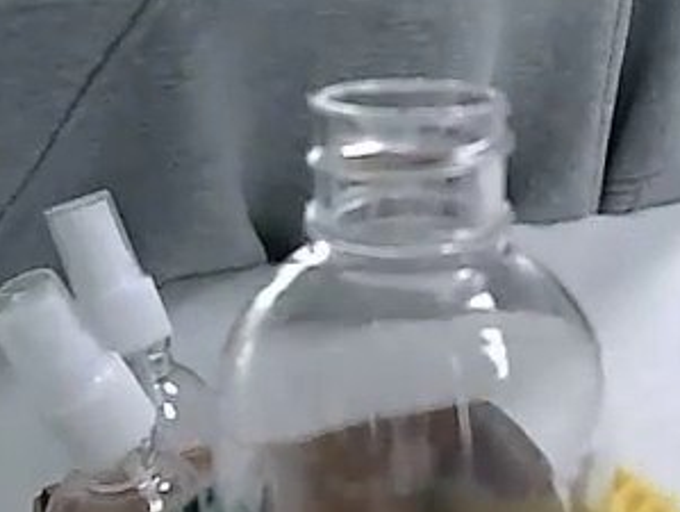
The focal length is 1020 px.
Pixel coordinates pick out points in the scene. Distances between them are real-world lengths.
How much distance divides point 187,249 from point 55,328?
0.208m

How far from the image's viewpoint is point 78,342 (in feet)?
0.818

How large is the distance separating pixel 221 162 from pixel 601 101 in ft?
0.567

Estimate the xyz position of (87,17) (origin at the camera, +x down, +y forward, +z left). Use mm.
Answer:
(-86, 377, 91)

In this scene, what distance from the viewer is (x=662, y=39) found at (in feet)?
1.534

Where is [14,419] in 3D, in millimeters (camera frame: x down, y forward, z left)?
(66, 418, 131)

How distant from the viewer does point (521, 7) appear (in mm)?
420

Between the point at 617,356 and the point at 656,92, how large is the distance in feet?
0.461

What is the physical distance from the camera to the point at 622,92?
1.577 ft

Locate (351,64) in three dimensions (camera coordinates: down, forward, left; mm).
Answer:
(-76, 413, -5)

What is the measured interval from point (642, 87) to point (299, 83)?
171 millimetres

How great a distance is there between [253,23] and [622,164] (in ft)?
0.673

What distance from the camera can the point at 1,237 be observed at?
42.0cm

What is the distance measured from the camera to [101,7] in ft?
1.238

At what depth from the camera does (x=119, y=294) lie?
283 millimetres

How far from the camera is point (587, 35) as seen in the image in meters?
0.438

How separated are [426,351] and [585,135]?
0.397m

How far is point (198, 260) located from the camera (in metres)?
0.459
